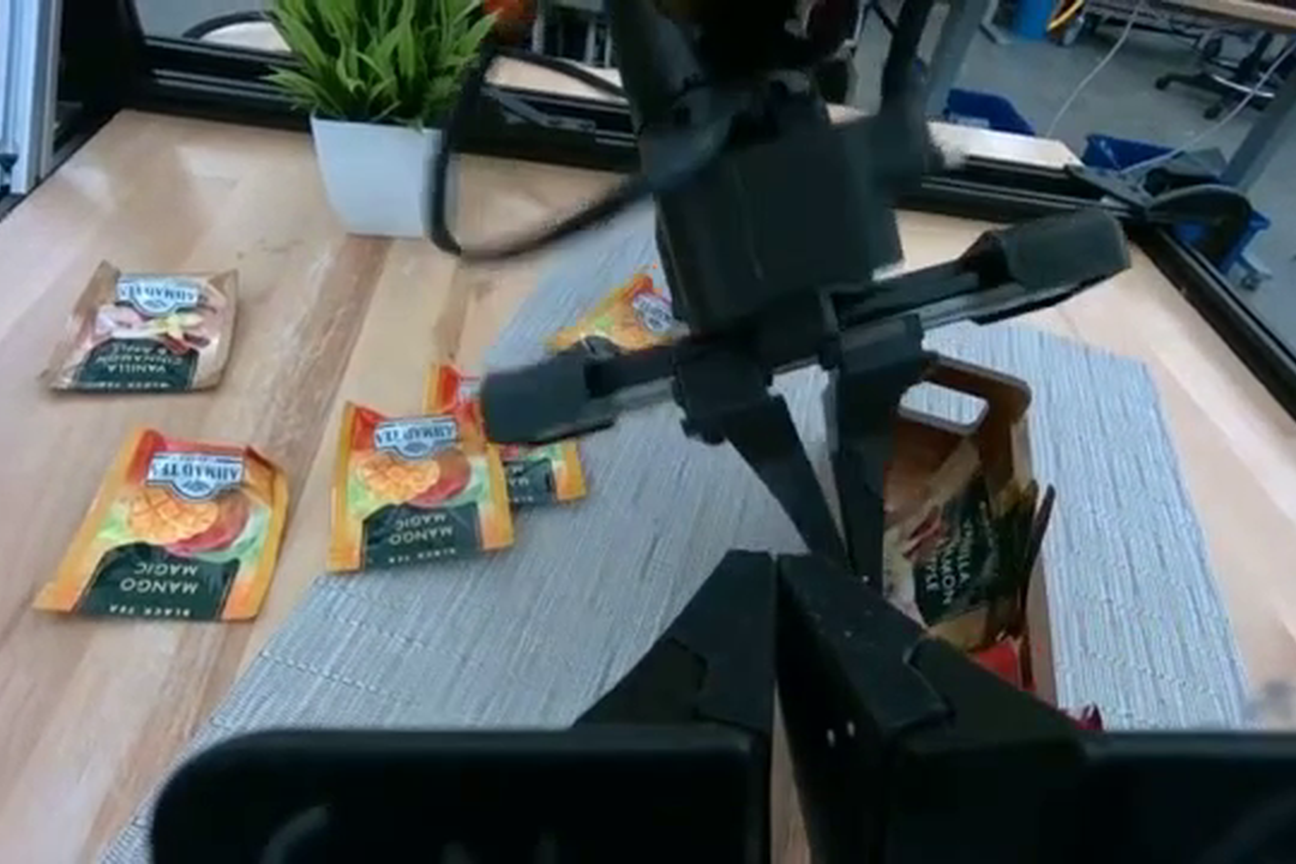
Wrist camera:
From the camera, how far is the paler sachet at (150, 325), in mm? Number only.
346
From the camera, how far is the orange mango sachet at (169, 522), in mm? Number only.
276
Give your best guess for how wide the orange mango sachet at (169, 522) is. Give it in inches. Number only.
2.6
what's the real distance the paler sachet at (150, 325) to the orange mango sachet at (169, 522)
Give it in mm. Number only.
120
